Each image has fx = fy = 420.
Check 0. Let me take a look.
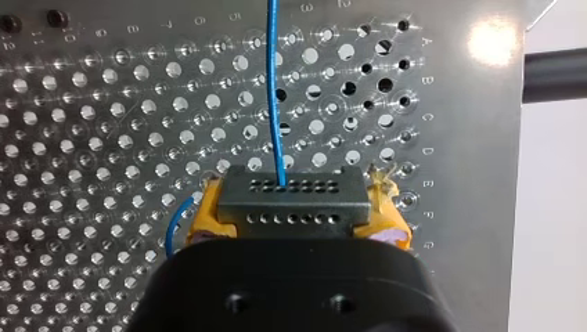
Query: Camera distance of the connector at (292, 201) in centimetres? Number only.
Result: 11.8
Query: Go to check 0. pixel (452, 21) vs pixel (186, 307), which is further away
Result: pixel (452, 21)
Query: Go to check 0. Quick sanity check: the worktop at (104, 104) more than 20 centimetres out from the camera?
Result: yes
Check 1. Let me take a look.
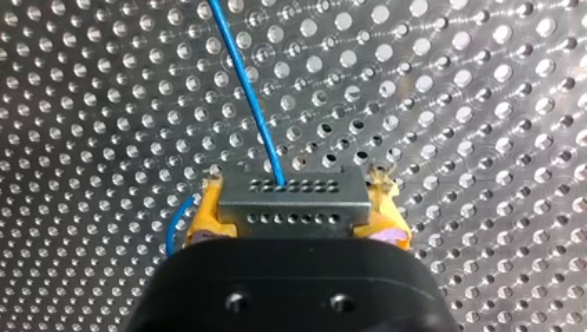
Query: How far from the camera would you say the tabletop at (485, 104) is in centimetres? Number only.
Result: 22.6
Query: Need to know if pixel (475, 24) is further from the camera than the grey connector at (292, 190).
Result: yes
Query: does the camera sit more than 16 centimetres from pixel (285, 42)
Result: yes
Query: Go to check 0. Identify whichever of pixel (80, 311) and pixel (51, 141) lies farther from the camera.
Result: pixel (80, 311)
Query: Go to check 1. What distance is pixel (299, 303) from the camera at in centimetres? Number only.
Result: 7.4
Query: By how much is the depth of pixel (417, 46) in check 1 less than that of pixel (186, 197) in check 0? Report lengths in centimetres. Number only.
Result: 4.9
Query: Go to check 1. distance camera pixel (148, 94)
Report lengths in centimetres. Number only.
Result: 27.2
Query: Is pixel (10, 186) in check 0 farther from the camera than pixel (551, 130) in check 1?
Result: yes
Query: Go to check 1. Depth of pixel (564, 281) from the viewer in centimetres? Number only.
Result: 25.2
